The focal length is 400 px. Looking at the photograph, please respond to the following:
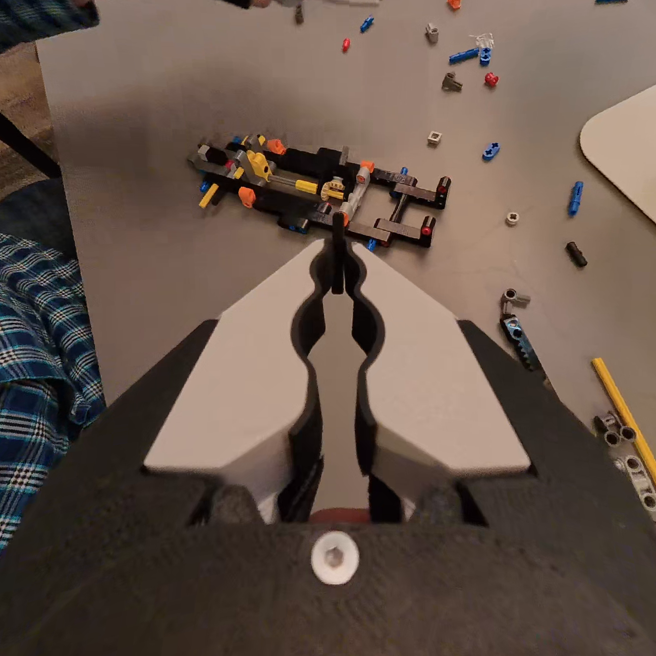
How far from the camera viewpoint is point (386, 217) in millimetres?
265

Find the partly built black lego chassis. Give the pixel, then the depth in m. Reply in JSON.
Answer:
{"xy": [316, 193], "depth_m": 0.273}

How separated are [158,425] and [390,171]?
0.254 metres

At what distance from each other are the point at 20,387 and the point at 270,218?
172 millimetres

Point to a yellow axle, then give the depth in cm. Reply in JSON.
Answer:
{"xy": [633, 433], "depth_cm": 19.7}

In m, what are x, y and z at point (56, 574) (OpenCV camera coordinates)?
(-0.035, 0.031, 0.057)

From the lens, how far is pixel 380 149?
28.3cm

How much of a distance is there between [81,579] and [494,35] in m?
0.404

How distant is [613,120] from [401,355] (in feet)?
0.944

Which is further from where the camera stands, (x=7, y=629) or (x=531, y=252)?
(x=531, y=252)

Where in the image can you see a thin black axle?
(337, 258)

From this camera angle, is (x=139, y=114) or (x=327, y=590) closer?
(x=327, y=590)

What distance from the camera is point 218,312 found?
0.879ft

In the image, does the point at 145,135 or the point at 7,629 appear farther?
the point at 145,135

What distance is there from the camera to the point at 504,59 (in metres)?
0.288

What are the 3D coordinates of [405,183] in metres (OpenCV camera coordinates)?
(0.054, -0.102, 0.262)

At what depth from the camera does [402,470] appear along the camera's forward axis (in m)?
0.073

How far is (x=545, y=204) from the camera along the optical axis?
0.813ft

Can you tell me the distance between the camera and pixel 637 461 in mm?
194

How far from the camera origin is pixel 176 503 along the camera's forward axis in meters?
0.063
